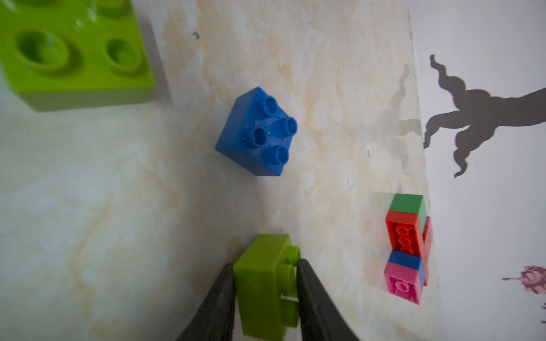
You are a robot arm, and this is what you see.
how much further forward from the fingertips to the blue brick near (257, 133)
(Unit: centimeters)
Approx. 2.4 cm
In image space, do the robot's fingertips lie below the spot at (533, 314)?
No
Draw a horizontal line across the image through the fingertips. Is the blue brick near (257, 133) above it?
Yes
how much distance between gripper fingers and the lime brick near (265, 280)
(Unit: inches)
Approx. 0.6 in
